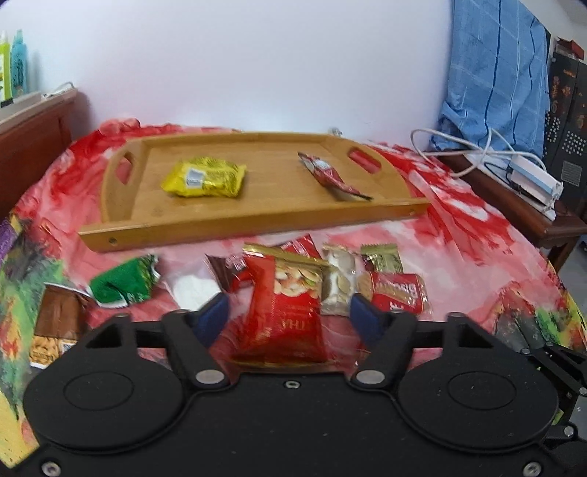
Comparing how far the red nut packet located at x=286, y=312 and the yellow packet located at x=203, y=178 are from the camera, the nearer is the red nut packet.
Measured from the camera, the farther of the green packet located at x=124, y=284 and the wooden tray located at x=256, y=224 is the wooden tray.
As the crow flies, point x=69, y=275 to point x=241, y=237 is 16.3cm.
The blue checked cloth located at x=495, y=73 has a depth from the camera of 51.8cm.
Along the camera's viewing axis, point x=241, y=237 is 24.4cm out.
